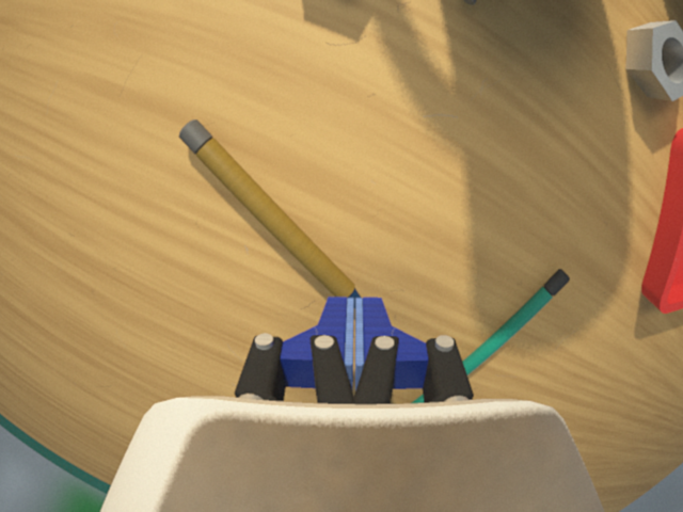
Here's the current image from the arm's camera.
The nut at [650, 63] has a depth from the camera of 80 mm.
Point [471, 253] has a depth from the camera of 138 mm.
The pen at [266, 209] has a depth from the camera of 123 mm.
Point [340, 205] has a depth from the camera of 131 mm.
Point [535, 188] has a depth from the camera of 124 mm.
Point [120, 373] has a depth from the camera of 182 mm.
